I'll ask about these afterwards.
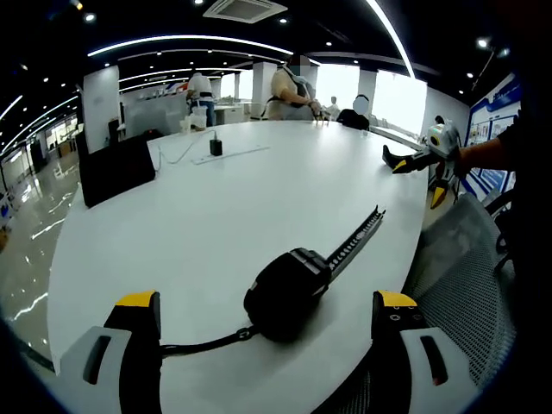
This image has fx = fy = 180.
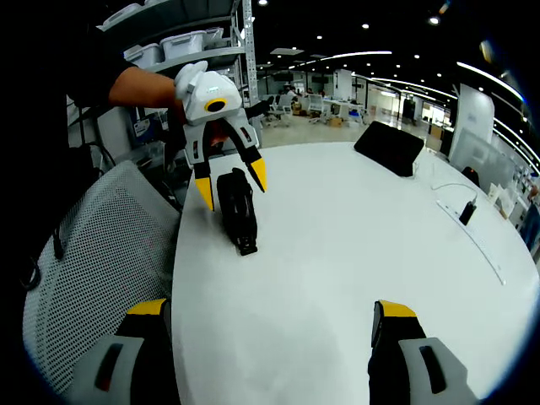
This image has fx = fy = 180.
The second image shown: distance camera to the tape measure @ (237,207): 9.3 inches.
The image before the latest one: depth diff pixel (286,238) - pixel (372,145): -29.3 inches.
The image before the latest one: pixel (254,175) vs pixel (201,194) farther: Pixel (254,175).
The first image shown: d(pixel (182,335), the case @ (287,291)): 5.3 inches.
